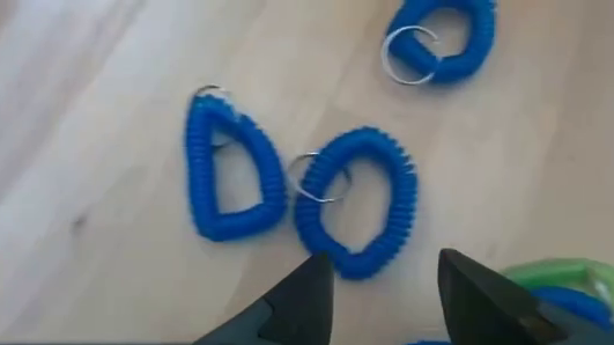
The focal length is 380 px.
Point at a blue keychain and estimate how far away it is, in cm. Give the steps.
Pixel: (446, 70)
Edge pixels: (384, 42), (493, 42)
Size in the image = 493 - 384 = 109 px
True size ≈ 4.9 cm
Distance from the camera = focal length × true size / size in the image = 380 × 4.9 / 109 = 17.1 cm
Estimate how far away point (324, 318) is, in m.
0.10
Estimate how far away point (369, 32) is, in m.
0.17
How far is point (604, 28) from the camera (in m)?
0.18
